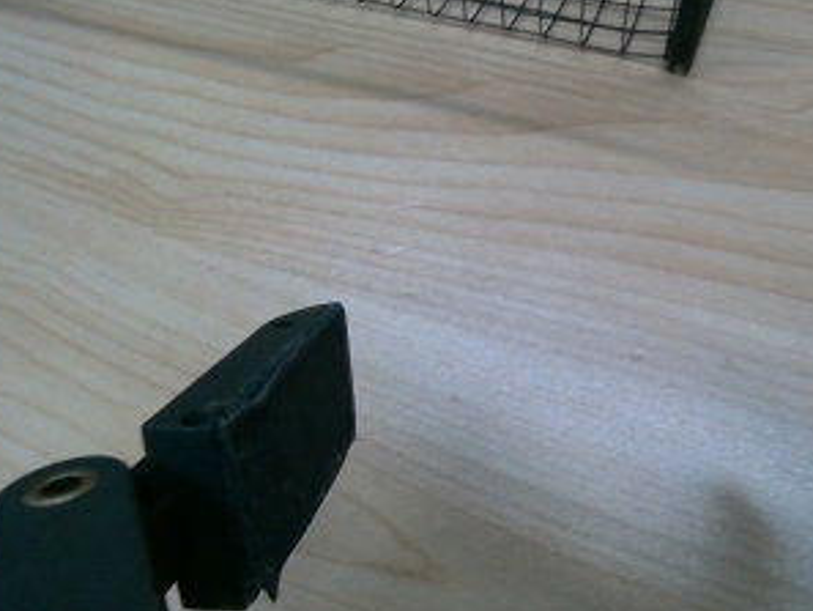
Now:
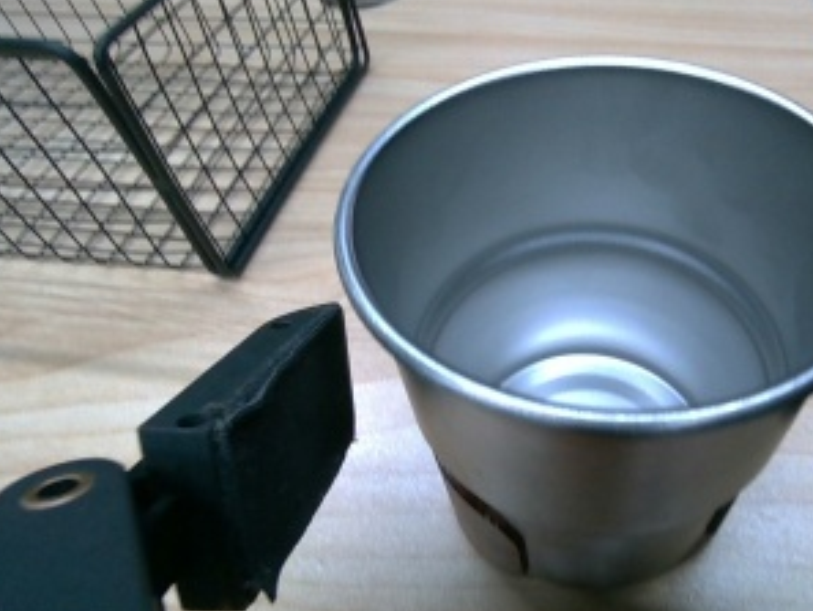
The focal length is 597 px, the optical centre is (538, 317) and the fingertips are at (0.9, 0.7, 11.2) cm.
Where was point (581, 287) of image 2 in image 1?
out of view
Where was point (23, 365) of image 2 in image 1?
[490, 124]
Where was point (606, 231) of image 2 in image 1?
out of view
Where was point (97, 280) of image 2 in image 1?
[534, 55]
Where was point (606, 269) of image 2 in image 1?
out of view
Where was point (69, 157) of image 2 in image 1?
out of view
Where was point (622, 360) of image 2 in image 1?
out of view
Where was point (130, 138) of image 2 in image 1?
out of view
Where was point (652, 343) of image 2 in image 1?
out of view
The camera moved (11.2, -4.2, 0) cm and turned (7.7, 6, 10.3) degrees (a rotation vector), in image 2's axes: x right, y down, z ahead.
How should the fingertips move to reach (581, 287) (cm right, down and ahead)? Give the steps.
Match in image 1: out of view, so can't triangulate
Depth ≈ 12.7 cm
Right of the camera = (x - centre x) × depth / focal length = (581 - 538) × 12.7 / 597 = 0.9 cm
Down from the camera = (y - centre y) × depth / focal length = (287 - 317) × 12.7 / 597 = -0.6 cm
From the fingertips = (right, down, depth) - fingertips = (0.9, -0.6, 12.7) - (0.9, 0.7, 11.2) = (0.0, -1.3, 1.5) cm
Would the fingertips close on that exact spot? no
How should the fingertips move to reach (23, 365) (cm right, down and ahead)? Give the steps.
Match in image 1: (490, 124)
Lens distortion: small
With the camera's turn undone = (490, 124) rotated by (-7.7, -6, -10.3) degrees = (403, 224)
Shift in x = 403 - 23 = 380 px
Pixels from centre = 403 - 538 = -135 px
Depth = (focal length × move right - pixels from centre × move ahead) / shift = (597 × 11.2 - (-135) × 0) / 380 = (6686.4 - 0) / 380 = 6686.4 / 380 = 17.6 cm
Right of the camera ≈ -15.4 cm
Down from the camera ≈ 1.4 cm
From the fingertips = (right, down, depth) - fingertips = (-15.4, 1.4, 17.6) - (0.9, 0.7, 11.2) = (-16.3, 0.7, 6.4) cm
Would the fingertips close on that exact spot? no
